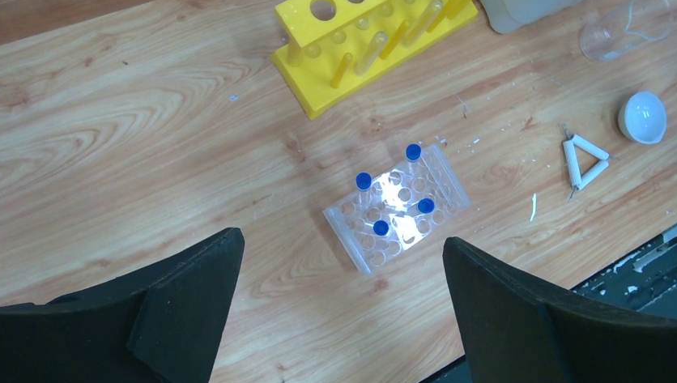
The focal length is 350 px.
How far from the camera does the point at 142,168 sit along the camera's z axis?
33.6cm

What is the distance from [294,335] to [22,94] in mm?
340

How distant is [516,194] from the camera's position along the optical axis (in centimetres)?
40.9

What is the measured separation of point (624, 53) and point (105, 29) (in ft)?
2.01

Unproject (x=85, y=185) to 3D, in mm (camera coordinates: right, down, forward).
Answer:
(-236, -5, 326)

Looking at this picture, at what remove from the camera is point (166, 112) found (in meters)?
0.34

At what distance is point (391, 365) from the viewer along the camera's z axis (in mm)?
369

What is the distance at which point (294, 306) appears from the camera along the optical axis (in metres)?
0.35

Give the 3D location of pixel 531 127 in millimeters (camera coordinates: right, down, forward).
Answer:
(234, -77, 418)

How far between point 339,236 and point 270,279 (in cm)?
8.3

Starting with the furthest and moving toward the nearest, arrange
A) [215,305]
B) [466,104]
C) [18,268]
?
[466,104] → [18,268] → [215,305]

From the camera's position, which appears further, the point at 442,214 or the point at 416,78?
the point at 416,78

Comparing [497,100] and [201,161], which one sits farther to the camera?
[497,100]

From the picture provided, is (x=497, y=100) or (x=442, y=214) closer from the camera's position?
(x=442, y=214)

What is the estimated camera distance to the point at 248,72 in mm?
360

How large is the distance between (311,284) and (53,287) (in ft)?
0.77

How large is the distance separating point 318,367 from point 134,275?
307mm

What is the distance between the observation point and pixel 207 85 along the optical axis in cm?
35.2

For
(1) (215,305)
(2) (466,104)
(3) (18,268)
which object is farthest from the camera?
(2) (466,104)

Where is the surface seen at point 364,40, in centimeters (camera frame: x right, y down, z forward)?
(2.7, -15.9, 37.0)

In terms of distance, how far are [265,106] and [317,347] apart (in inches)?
9.98

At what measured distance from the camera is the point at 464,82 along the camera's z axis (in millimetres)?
405

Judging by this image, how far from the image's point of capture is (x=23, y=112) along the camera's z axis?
0.32 meters
